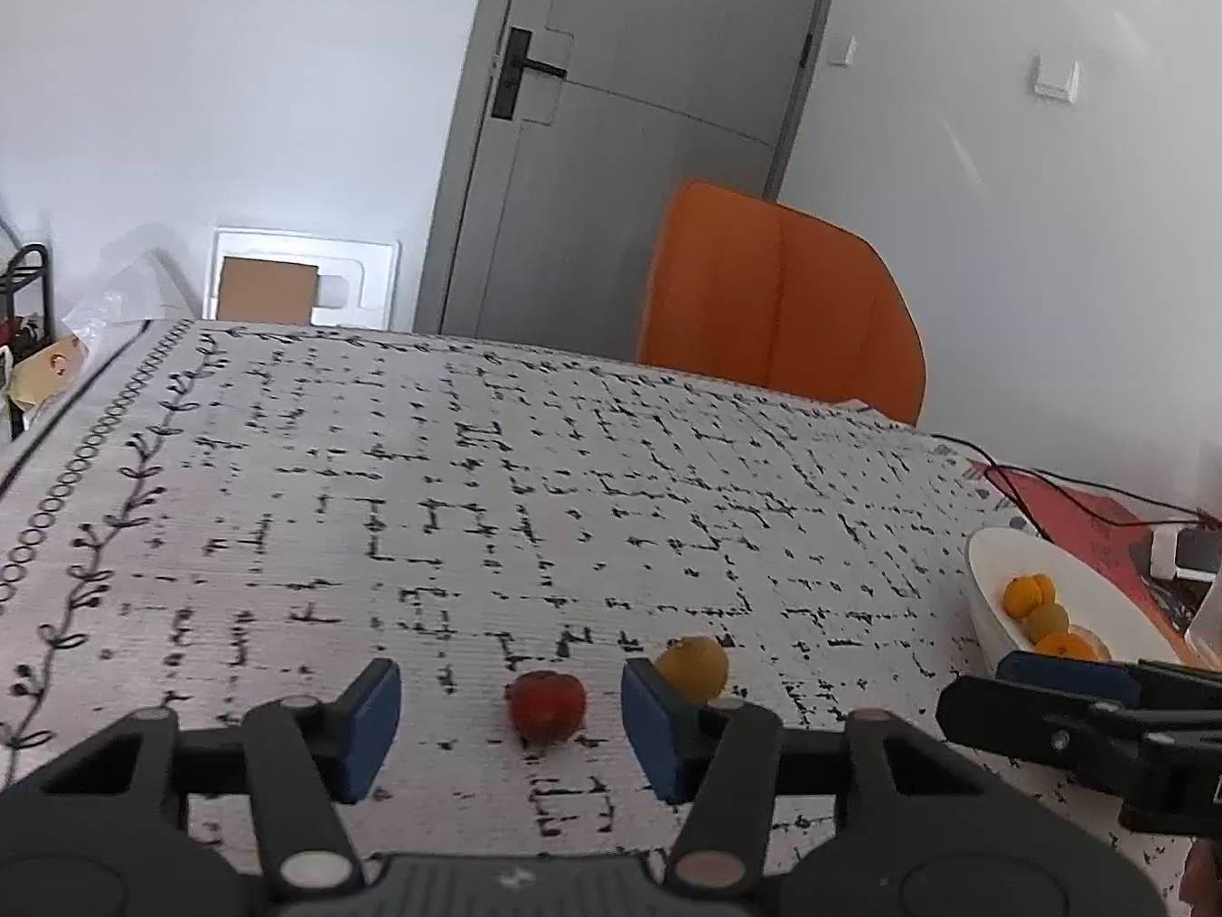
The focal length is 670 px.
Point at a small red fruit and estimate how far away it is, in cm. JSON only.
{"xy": [545, 704], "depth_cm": 19.4}
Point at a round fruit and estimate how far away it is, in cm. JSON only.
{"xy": [691, 667], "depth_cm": 21.4}
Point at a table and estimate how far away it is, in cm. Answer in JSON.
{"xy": [432, 489], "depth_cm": 30.1}
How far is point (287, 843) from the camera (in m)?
0.063
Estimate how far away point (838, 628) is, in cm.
28.1
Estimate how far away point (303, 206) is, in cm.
144.0
